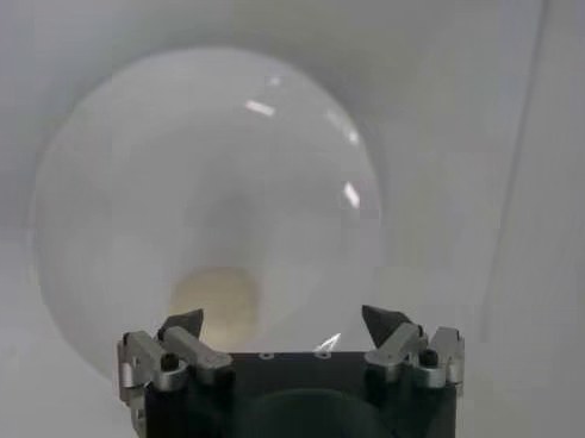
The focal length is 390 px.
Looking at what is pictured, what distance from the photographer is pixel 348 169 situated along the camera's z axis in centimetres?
38.3

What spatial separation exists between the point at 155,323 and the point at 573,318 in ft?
1.791

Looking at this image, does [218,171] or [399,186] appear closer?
[218,171]

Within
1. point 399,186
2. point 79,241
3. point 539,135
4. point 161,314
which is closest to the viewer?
point 79,241

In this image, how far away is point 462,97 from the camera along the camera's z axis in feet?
1.475

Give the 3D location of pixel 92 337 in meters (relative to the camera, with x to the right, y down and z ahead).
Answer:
(-0.170, 0.101, 0.320)

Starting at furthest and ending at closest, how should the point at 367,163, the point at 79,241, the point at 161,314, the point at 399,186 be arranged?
the point at 399,186 → the point at 367,163 → the point at 161,314 → the point at 79,241

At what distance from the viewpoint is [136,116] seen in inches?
12.42

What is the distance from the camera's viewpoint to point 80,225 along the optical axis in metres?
0.312

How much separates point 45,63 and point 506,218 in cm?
50.8

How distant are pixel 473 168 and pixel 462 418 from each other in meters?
0.308

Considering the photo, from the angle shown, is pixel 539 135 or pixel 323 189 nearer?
pixel 323 189

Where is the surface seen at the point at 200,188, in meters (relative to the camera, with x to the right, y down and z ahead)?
(-0.083, -0.027, 0.349)

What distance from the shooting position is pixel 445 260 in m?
0.463

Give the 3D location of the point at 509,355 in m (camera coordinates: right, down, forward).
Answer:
(0.276, 0.174, 0.513)

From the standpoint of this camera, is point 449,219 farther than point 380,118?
Yes

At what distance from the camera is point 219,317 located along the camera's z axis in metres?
0.365

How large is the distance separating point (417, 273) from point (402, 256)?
30 mm

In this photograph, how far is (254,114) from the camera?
0.357 meters

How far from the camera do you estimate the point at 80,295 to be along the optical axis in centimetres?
31.5

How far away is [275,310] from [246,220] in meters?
0.094

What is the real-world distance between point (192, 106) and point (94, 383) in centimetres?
25.8

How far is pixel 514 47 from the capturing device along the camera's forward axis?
46.9 cm
